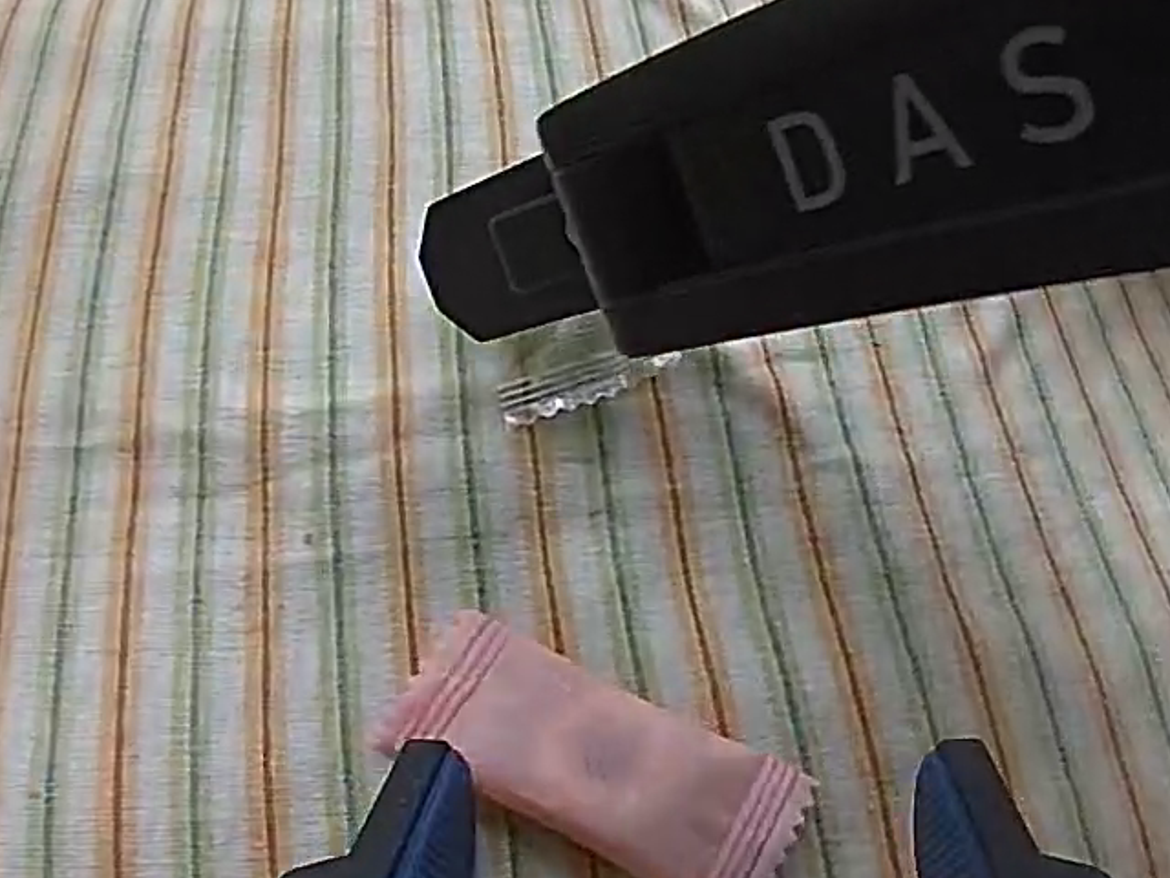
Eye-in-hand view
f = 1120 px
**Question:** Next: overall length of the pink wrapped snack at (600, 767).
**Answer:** 4.4 centimetres end to end.

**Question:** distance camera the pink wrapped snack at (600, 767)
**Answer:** Somewhere near 11.6 centimetres.

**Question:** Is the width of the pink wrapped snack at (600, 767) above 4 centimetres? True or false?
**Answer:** false

